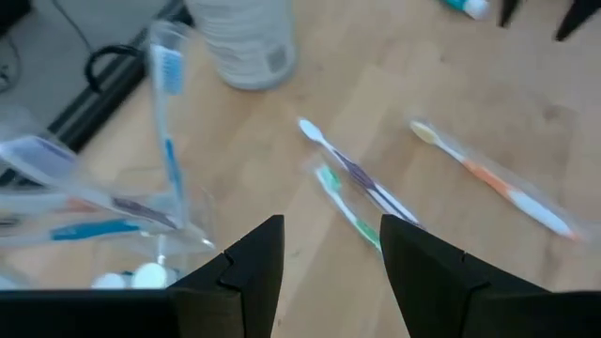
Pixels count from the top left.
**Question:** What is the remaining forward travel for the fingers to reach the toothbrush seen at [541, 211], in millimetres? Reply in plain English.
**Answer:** The gripper's remaining advance to be level with the toothbrush seen at [541, 211] is 157 millimetres.

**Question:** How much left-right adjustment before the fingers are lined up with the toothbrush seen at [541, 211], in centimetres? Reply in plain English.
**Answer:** Compared with the fingertips, the toothbrush seen at [541, 211] sits off to the side by 21.3 centimetres right.

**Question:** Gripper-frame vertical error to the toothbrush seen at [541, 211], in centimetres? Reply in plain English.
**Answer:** The gripper's vertical error to the toothbrush seen at [541, 211], expressed in its own frame, is 7.6 centimetres down.

